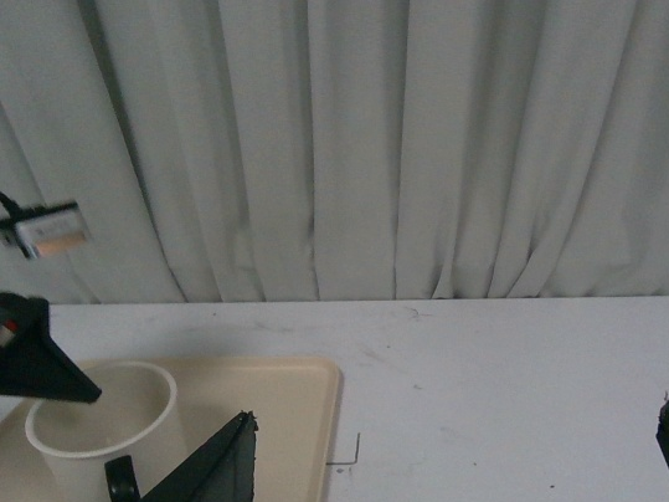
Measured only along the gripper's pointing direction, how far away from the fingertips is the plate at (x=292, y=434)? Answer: 25.6 cm
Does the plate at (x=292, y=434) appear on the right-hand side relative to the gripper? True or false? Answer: false
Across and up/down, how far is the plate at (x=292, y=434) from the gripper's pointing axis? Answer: 10.5 cm to the left, then 26.0 cm down
